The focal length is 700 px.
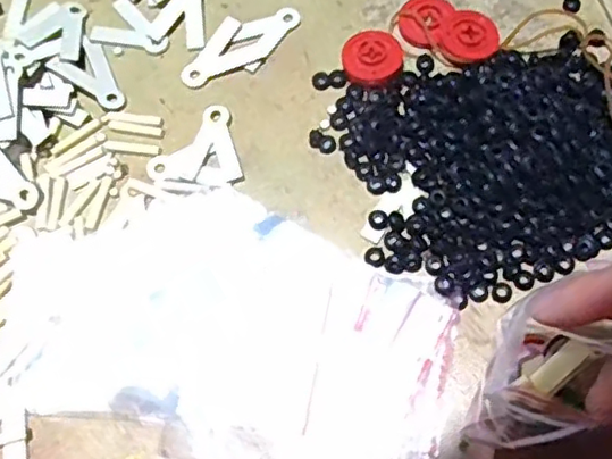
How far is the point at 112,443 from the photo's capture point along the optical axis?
12.75 inches

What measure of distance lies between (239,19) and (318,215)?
0.416ft

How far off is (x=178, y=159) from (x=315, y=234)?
0.274ft

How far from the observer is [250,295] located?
1.119 feet

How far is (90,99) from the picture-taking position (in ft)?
1.26

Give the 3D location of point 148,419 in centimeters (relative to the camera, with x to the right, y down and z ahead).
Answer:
(-7.3, 8.8, 32.5)

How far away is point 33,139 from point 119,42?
75 millimetres

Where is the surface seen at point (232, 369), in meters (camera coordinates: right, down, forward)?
(-0.035, 0.066, 0.330)

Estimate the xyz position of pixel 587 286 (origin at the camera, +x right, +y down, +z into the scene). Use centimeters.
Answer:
(8.9, 1.8, 21.7)

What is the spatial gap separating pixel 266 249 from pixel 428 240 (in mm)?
80

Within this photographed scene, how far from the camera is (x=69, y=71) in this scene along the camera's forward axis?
0.39m

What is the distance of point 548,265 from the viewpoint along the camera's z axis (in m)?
0.33

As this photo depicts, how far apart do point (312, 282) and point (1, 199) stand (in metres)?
0.17

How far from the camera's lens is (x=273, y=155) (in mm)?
368

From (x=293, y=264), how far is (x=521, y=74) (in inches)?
6.00

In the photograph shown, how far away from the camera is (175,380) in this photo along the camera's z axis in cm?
32.9

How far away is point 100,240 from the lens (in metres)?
0.35

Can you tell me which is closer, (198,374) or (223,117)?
(198,374)

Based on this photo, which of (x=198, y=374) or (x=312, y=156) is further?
(x=312, y=156)

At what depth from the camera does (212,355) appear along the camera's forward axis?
332 millimetres
